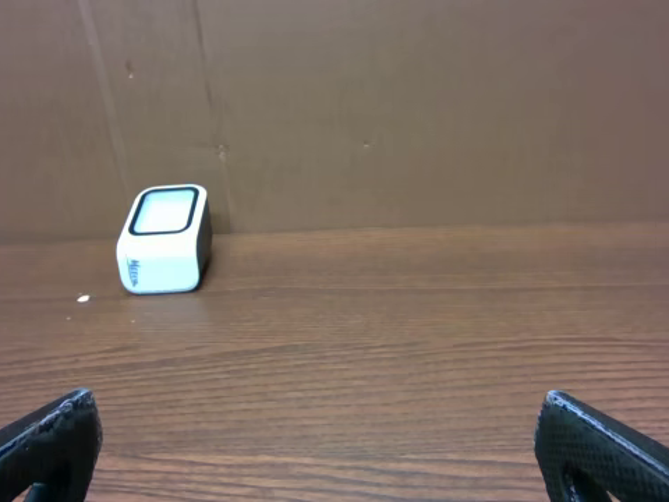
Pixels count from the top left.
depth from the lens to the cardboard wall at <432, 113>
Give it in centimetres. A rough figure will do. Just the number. 58
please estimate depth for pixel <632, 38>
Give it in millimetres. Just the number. 533
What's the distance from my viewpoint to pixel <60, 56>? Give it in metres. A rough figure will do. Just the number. 0.55
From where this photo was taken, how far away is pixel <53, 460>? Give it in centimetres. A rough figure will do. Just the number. 8
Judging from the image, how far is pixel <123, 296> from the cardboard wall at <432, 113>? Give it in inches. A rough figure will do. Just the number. 17
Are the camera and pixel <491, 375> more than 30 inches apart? no
